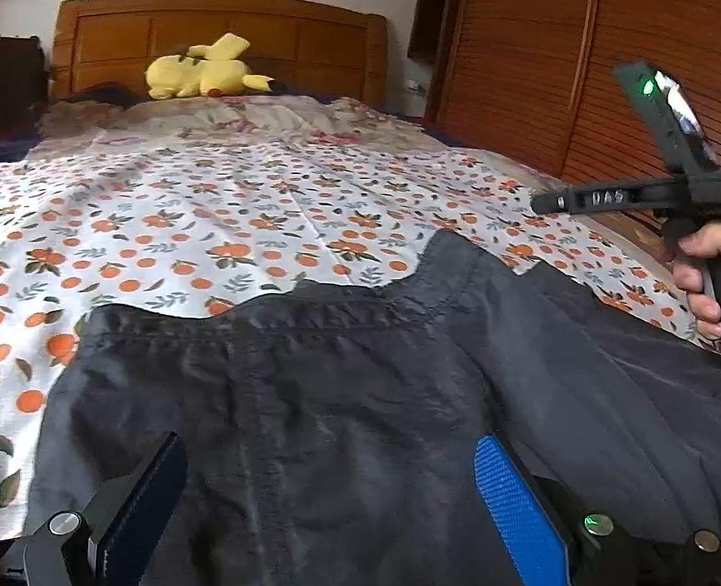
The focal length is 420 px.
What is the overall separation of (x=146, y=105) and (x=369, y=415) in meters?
1.464

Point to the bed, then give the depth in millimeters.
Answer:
(197, 221), 490 millimeters

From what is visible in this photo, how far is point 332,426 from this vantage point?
202mm

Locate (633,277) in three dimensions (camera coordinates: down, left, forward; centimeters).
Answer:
(-3.3, -43.8, 57.4)

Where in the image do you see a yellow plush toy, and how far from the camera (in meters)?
[204, 72], 1.355 meters

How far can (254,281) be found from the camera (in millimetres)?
395

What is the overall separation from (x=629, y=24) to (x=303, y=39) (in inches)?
52.53

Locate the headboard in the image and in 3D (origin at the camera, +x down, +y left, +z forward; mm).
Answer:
(312, 42), at (-1126, 195, 1642)

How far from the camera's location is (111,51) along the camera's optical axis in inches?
50.59

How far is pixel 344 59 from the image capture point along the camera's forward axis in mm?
1733

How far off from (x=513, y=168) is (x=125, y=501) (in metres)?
1.021

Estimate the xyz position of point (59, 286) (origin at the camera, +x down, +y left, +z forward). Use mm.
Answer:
(-12, 281, 322)

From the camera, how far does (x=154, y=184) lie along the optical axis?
23.95 inches

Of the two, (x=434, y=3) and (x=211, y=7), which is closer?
(x=211, y=7)

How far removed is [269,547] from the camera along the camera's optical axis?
13.8cm

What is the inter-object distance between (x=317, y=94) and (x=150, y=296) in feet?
5.101

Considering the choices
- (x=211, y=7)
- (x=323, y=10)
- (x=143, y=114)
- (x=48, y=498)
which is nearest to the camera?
(x=48, y=498)

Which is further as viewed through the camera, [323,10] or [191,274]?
[323,10]

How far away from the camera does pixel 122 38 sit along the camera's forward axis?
1.288 metres

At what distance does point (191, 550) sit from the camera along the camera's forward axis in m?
0.126
